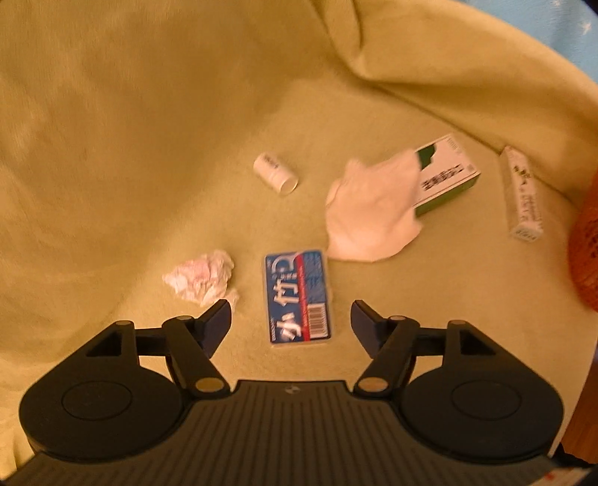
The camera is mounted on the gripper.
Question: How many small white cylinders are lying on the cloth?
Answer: Just one

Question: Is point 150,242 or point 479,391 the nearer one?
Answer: point 479,391

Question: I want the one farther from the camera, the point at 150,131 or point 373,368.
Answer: point at 150,131

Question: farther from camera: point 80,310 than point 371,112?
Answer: No

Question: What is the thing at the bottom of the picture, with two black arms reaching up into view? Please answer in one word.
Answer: Gripper

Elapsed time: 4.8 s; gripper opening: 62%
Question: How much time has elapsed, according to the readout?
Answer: The elapsed time is 4.8 s.

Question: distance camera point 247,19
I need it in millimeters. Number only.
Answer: 209

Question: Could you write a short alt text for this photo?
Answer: A black robot gripper reaches over a yellowish cloth scattered with small packages and crumpled paper or tissue.

